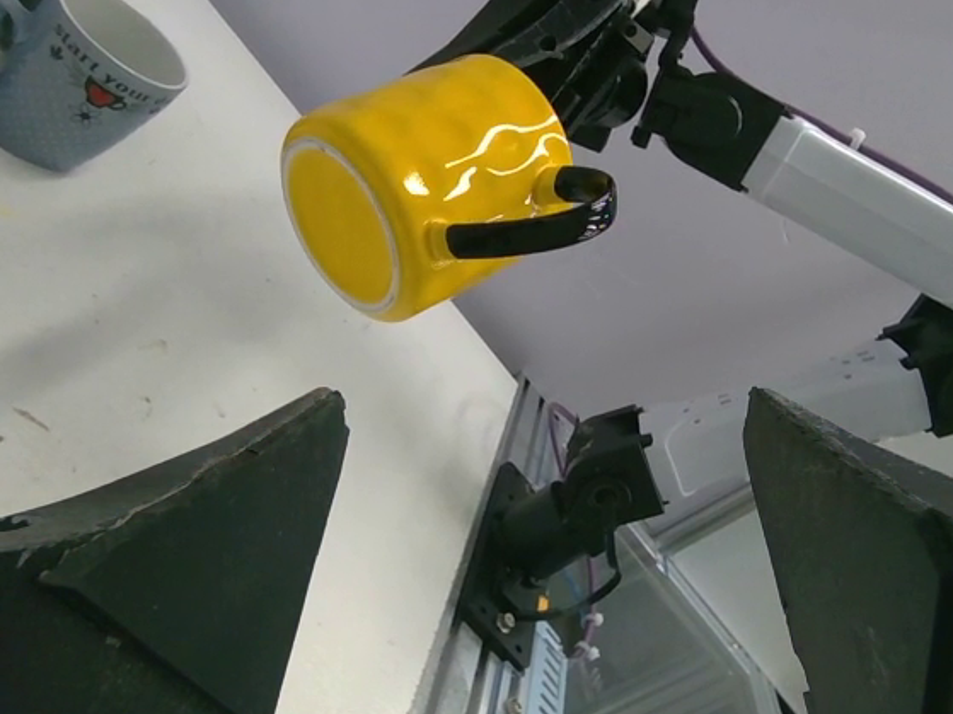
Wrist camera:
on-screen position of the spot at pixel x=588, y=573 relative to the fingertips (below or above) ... below
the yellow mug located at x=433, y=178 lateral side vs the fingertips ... left
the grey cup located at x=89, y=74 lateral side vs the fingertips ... left
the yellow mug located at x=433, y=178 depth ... 8.8 in
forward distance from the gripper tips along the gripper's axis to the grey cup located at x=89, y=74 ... 8.5 in
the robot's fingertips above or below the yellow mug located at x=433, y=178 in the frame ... below
